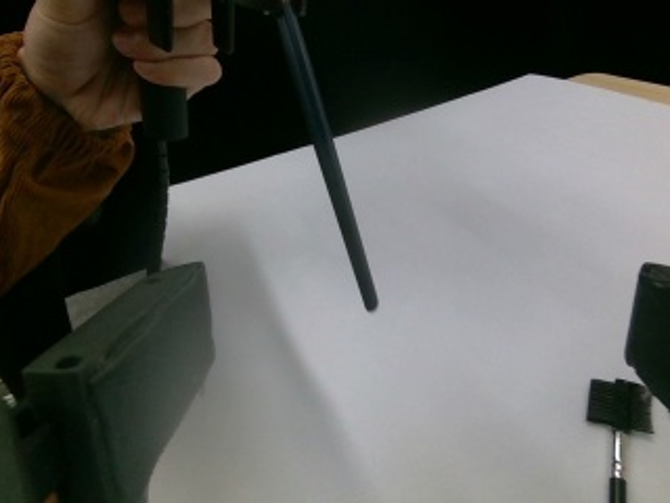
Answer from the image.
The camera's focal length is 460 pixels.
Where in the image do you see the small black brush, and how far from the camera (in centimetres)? (618, 409), 18.5 cm
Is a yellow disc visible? no
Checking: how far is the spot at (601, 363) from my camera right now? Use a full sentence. Relative to the camera, the spot at (601, 363) sits at a depth of 20.9 cm.
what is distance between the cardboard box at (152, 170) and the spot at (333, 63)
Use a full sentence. I'd need a view that shows the cardboard box, and this one doesn't.
